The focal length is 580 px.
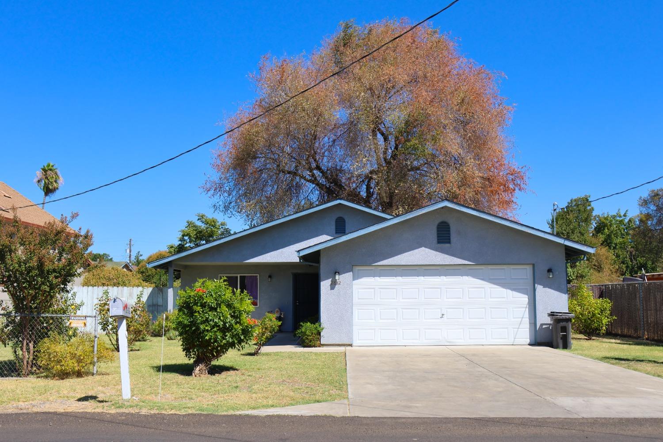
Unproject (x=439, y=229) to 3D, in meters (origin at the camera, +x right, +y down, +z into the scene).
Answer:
(3.10, 0.25, 16.83)

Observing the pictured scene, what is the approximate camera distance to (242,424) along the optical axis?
754 cm

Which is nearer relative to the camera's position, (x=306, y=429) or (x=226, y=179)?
(x=306, y=429)

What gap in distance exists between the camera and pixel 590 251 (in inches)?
638

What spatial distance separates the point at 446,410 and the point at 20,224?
883 cm

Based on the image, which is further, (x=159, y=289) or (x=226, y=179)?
(x=226, y=179)

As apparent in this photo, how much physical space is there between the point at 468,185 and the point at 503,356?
13.0 metres

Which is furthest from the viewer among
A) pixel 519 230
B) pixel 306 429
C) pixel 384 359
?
pixel 519 230

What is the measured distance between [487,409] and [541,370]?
4172 millimetres

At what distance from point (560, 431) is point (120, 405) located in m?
6.08

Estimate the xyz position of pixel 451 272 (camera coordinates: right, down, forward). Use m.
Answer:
(3.44, 1.49, 16.84)

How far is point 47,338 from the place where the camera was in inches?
456

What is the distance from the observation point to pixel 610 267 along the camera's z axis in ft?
134

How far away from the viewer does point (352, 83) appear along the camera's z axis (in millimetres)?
27062

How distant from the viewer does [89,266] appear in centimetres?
1273

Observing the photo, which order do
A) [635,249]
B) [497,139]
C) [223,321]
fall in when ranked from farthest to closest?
1. [635,249]
2. [497,139]
3. [223,321]

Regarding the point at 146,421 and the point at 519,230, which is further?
the point at 519,230

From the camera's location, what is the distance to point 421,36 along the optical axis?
3006 cm

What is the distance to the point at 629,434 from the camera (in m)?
7.11

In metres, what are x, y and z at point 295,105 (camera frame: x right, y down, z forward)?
(-1.63, -5.24, 26.55)

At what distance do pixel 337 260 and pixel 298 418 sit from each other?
912cm

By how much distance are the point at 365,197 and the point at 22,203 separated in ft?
66.4

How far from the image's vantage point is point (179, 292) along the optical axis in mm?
11578
